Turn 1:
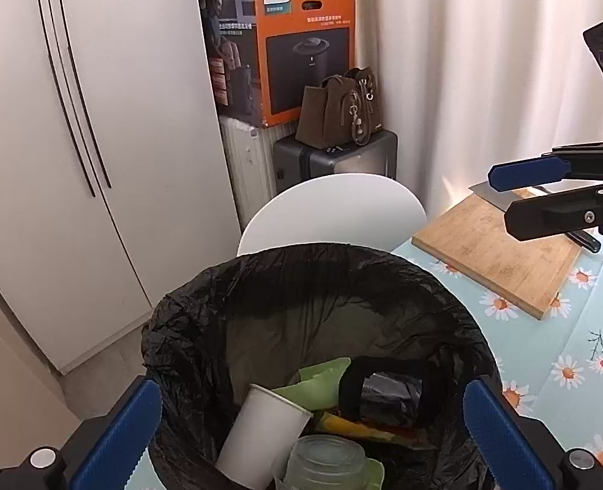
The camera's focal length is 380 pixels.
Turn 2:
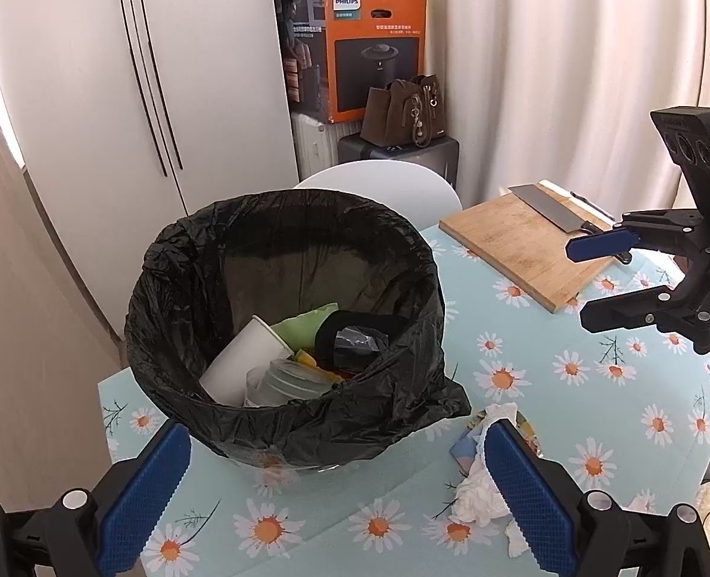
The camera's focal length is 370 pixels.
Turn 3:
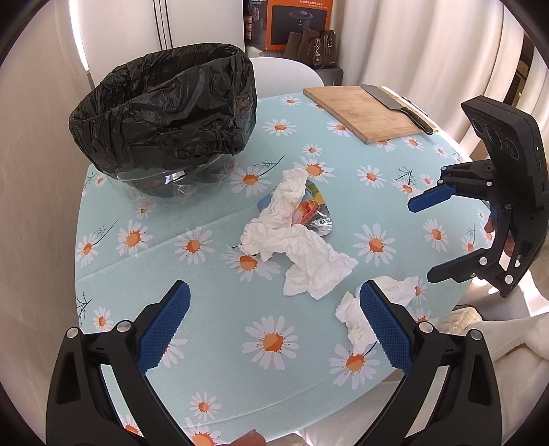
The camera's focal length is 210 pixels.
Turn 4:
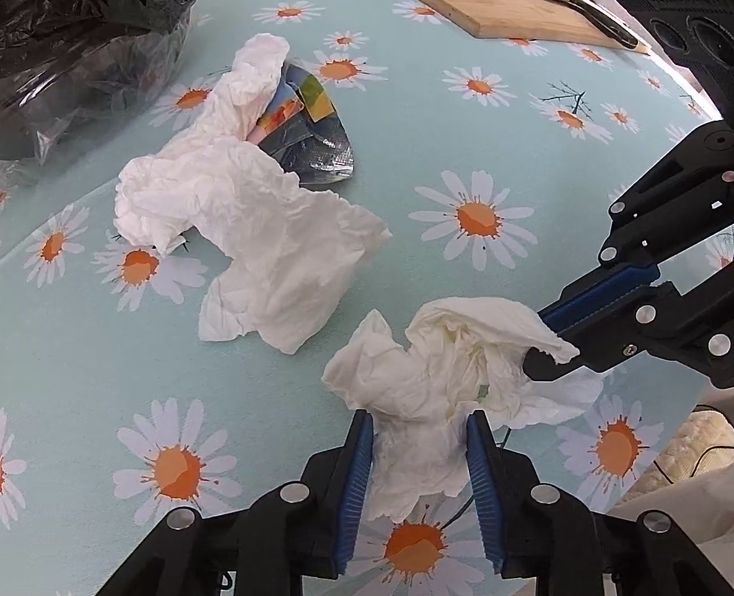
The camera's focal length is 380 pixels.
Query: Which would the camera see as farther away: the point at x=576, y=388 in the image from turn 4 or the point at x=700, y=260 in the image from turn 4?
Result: Farther: the point at x=700, y=260 in the image from turn 4
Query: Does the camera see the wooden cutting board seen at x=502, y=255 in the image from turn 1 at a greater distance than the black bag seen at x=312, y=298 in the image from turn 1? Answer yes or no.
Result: yes
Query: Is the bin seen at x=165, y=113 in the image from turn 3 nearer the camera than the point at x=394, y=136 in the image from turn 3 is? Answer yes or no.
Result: yes
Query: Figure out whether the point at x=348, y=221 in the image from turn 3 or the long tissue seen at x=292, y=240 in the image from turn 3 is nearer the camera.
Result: That would be the long tissue seen at x=292, y=240 in the image from turn 3.
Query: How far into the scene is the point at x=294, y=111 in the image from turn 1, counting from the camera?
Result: Approximately 123.7 cm.
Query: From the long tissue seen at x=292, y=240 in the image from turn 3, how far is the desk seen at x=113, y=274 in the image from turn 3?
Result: Around 25.3 cm.
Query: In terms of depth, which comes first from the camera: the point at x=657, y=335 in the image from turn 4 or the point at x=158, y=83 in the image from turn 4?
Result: The closer one is the point at x=657, y=335 in the image from turn 4.
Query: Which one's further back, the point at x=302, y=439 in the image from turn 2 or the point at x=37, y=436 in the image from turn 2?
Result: I'd go with the point at x=37, y=436 in the image from turn 2.
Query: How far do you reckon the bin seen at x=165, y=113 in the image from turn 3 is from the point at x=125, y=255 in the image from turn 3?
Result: Somewhere around 21.3 cm.
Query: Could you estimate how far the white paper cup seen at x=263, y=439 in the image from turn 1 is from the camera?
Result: Looks like 29.5 cm.
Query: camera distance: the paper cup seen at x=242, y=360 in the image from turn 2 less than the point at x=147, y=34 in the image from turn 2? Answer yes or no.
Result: yes
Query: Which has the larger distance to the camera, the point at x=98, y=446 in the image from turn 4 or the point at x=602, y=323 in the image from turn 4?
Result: The point at x=98, y=446 in the image from turn 4 is more distant.
